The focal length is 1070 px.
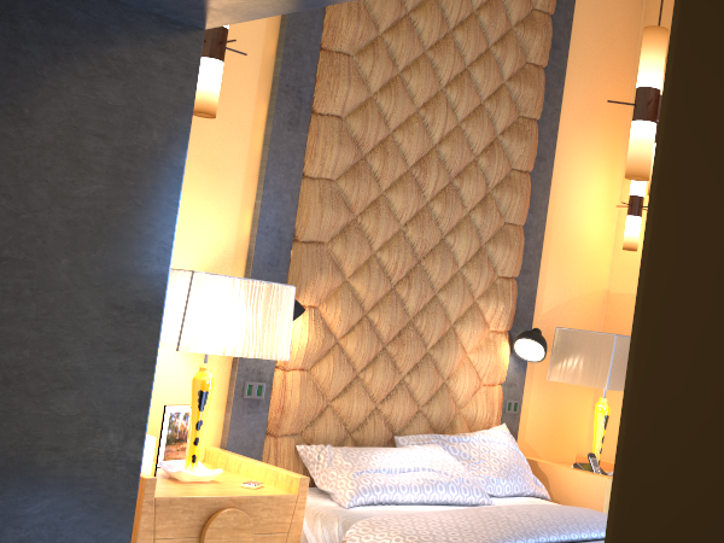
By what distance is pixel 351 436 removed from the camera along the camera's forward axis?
513 centimetres

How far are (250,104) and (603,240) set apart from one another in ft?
8.55

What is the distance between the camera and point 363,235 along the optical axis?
509 cm

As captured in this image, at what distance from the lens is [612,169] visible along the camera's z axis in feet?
21.0

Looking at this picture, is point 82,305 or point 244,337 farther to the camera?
point 244,337

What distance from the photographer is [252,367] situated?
4.77 meters

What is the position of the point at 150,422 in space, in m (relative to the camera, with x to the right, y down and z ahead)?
(-0.87, 0.63, 4.53)

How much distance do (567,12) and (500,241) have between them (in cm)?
140

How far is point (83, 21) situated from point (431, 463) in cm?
278

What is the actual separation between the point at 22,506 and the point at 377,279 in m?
2.50

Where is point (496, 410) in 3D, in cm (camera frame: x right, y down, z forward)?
(72, 75, 571)

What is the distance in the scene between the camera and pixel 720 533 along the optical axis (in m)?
0.47

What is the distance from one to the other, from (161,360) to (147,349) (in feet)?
4.81

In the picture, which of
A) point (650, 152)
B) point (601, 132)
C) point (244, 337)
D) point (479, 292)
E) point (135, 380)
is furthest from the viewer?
point (601, 132)

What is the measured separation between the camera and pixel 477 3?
18.0 ft

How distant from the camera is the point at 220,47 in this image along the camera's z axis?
3.82 metres

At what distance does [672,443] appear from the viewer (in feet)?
1.63

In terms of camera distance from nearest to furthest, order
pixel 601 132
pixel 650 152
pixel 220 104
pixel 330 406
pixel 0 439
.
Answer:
pixel 0 439 < pixel 650 152 < pixel 220 104 < pixel 330 406 < pixel 601 132

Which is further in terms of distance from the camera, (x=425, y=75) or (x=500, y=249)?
(x=500, y=249)

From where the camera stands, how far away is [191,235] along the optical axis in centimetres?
460

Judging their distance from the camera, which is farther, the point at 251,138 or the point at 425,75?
the point at 425,75

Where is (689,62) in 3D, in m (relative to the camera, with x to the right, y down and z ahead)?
(0.16, -0.10, 0.52)

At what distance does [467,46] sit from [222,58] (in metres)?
1.94
